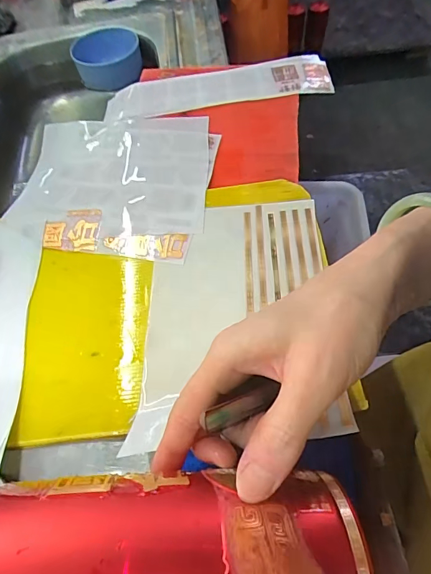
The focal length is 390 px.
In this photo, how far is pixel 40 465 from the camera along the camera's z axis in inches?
11.91

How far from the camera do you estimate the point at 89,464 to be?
297 mm

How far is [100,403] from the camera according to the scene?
0.316m

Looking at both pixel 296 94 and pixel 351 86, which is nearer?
pixel 296 94

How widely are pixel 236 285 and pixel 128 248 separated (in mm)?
116

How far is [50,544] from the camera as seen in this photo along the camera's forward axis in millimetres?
162

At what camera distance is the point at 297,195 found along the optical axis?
0.400 meters

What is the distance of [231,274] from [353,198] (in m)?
0.813

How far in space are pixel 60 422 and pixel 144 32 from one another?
2.061ft

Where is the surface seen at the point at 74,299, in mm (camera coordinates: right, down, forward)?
(-135, 12, 374)

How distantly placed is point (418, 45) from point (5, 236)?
217.8 cm

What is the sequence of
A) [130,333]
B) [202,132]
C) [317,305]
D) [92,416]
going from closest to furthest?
[317,305] < [92,416] < [130,333] < [202,132]

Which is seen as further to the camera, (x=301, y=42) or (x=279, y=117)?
(x=301, y=42)

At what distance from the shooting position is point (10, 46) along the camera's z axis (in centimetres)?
66.6

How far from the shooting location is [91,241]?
1.311 feet

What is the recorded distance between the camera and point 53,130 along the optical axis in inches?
19.85

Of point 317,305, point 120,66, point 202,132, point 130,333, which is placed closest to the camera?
point 317,305

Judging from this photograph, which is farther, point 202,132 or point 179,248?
point 202,132

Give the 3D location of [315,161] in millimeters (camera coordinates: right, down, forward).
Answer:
(388, -488, 1515)

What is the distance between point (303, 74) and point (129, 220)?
0.336 meters

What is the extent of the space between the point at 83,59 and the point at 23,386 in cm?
56.4

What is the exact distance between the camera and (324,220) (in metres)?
1.107

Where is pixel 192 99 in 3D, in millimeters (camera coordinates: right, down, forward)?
(-31, -250, 520)
